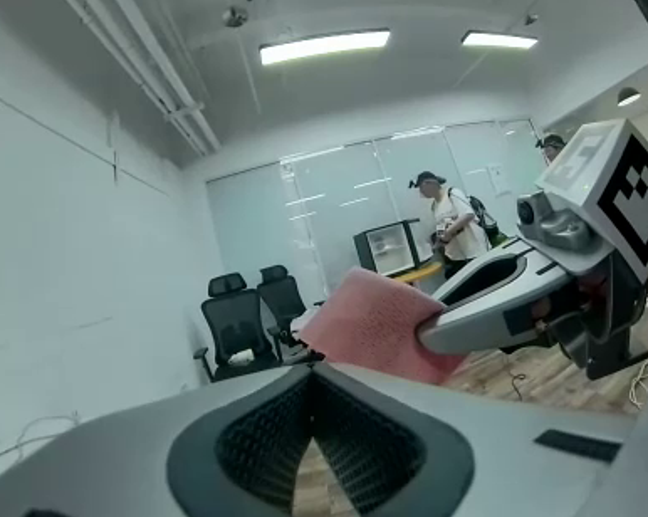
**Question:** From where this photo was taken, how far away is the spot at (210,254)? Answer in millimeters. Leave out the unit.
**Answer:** 2906

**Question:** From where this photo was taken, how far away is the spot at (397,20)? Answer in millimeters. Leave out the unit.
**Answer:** 2275

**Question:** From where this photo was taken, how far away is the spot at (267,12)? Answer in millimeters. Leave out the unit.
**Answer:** 1829

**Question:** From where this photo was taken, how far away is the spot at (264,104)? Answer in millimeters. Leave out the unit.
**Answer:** 2972

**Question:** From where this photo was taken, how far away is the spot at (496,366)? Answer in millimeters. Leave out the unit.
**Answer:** 1739

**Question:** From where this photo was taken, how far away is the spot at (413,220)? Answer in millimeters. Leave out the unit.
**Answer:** 2492

